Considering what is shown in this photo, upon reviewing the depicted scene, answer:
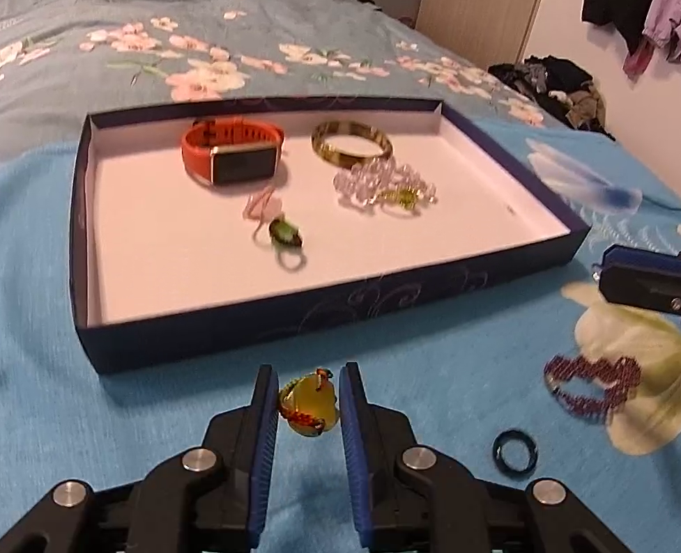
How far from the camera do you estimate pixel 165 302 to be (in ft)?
0.60

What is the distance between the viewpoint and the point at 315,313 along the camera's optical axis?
0.18 metres

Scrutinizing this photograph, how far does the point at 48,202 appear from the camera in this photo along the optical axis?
0.21 m

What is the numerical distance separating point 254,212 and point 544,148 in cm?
34.0

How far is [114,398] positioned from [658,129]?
1.81 meters

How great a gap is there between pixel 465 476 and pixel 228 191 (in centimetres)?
21.6

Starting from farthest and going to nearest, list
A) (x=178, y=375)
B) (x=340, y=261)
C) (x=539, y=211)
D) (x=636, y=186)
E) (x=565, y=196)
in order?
(x=636, y=186) → (x=565, y=196) → (x=539, y=211) → (x=340, y=261) → (x=178, y=375)

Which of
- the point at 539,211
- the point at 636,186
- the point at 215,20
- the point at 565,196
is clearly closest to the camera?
the point at 539,211

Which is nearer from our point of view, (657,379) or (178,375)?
(178,375)

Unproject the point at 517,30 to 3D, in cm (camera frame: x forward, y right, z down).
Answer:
(171.7, 88.8, -118.2)

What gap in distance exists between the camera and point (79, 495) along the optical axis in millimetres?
62

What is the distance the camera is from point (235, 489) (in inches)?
2.92

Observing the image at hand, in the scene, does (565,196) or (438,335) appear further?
(565,196)

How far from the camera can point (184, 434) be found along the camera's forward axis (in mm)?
144

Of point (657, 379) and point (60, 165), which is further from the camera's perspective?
point (60, 165)

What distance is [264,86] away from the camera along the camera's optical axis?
20.69 inches

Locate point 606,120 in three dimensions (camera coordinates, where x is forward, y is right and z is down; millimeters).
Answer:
(1448, 1115, -631)

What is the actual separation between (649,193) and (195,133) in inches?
18.65

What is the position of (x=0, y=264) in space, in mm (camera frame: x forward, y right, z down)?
(170, -175, -5)

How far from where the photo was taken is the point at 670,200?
414 mm

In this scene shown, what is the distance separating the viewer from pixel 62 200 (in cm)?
21.5

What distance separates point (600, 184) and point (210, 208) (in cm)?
38.3

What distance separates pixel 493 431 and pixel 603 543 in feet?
0.40
